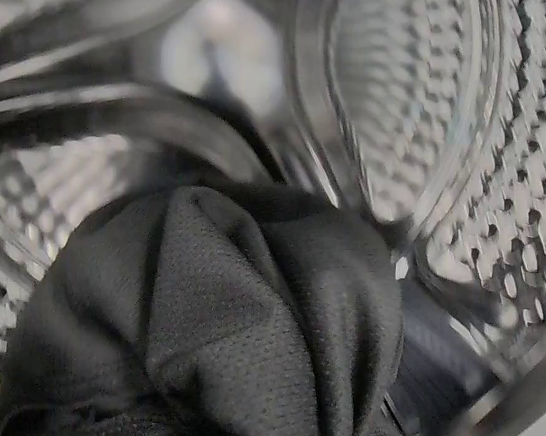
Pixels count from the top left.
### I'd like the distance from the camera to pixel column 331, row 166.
9.8 inches

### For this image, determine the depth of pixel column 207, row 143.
8.7 inches

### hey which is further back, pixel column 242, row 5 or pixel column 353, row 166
Pixel column 353, row 166

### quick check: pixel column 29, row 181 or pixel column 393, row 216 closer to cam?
Pixel column 29, row 181

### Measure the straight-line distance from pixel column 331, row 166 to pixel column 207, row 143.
3.8 inches

